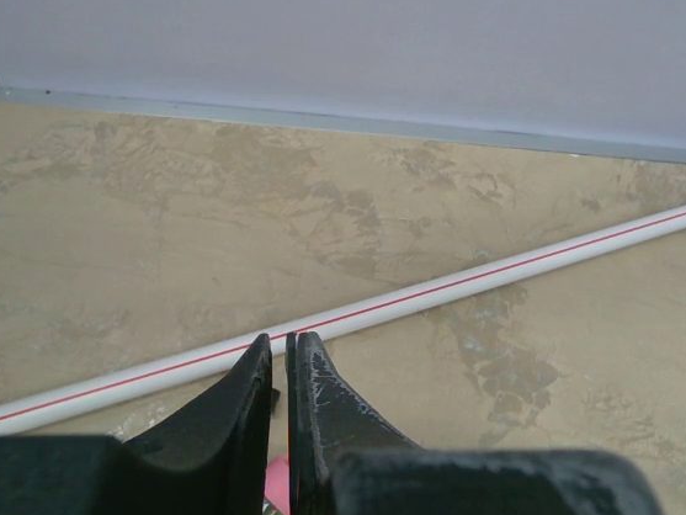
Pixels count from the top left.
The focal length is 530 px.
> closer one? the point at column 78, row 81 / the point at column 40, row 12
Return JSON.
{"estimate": "point at column 40, row 12"}
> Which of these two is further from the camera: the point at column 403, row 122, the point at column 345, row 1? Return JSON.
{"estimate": "point at column 403, row 122"}
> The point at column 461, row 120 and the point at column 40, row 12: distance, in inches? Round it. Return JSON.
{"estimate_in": 18}
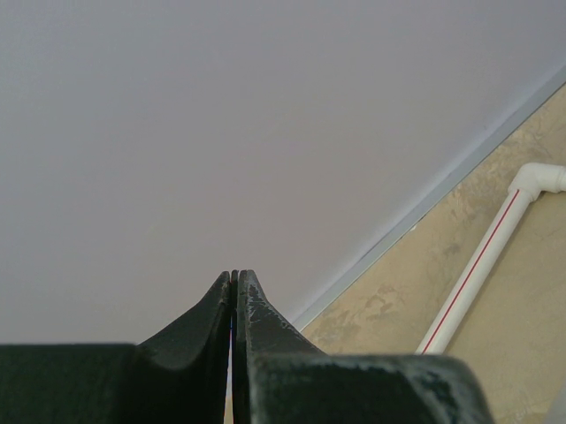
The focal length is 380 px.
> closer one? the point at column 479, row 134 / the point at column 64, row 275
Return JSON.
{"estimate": "point at column 64, row 275"}
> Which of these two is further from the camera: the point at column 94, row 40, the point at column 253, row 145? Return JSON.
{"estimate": "point at column 253, row 145"}
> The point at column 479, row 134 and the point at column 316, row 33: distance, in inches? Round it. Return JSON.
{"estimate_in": 13}
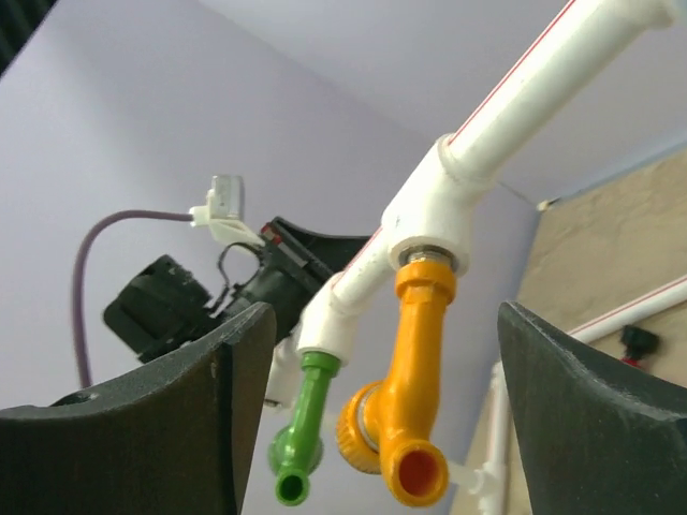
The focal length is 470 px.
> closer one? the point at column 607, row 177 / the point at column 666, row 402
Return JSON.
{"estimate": "point at column 666, row 402"}
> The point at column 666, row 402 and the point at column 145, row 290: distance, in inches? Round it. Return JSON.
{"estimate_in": 15}
